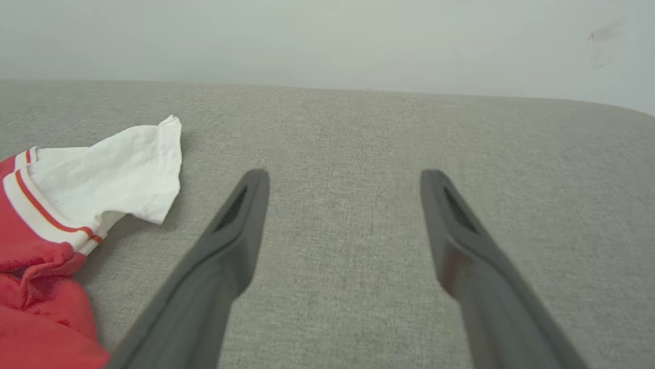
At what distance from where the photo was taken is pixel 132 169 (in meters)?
0.299

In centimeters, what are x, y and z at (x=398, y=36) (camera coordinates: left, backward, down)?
(-11.0, -57.4, -23.0)

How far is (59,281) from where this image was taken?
213 millimetres

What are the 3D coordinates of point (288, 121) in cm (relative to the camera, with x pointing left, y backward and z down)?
(3.8, -36.6, -6.1)

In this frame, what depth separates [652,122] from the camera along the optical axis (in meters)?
0.383

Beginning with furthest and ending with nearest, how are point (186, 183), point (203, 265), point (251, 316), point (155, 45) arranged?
point (155, 45) → point (186, 183) → point (251, 316) → point (203, 265)

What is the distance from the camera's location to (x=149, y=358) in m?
0.063

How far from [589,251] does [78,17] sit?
2.533 feet

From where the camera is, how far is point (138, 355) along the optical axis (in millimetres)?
64

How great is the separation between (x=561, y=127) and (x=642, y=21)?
0.329 metres

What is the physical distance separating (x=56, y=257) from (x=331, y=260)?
154mm

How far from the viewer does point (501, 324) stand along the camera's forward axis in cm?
6.8

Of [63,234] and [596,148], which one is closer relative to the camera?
[63,234]

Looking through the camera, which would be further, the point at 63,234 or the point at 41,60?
the point at 41,60

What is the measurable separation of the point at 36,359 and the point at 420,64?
1.891 ft

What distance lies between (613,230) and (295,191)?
223 millimetres

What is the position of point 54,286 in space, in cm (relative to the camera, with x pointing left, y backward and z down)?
(14.8, -21.1, 5.5)

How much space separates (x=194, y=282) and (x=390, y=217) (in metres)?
0.198

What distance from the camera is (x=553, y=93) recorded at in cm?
59.5

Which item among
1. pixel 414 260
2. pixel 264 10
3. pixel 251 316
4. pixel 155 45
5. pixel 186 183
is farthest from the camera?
pixel 155 45

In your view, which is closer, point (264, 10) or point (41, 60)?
point (264, 10)

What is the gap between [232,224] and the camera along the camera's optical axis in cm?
9.1

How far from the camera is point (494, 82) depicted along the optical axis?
59.9cm
